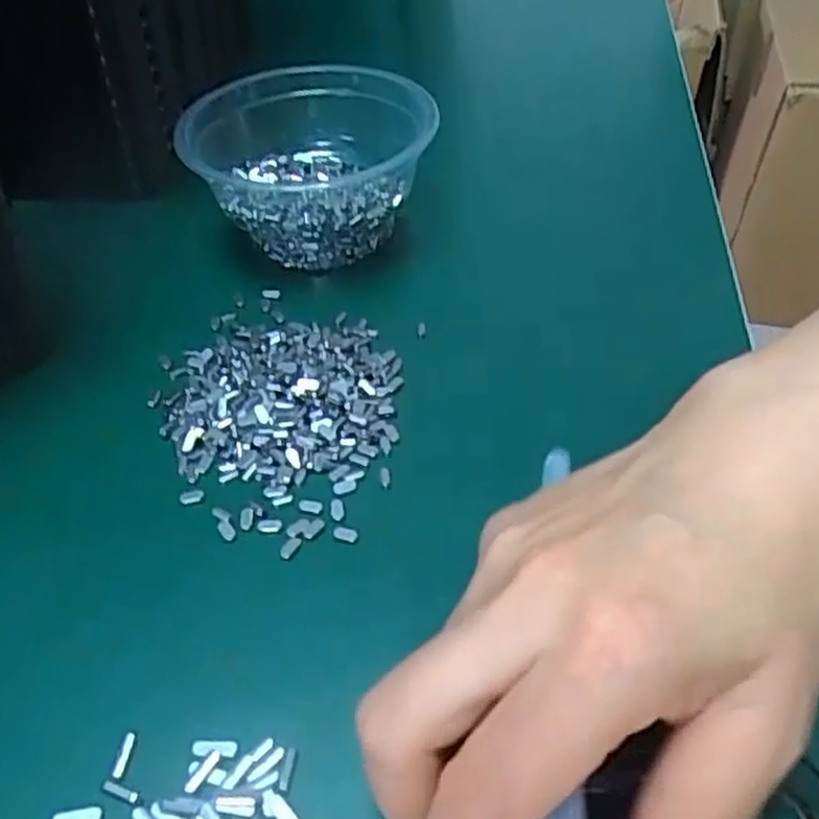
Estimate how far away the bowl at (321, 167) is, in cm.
36.9
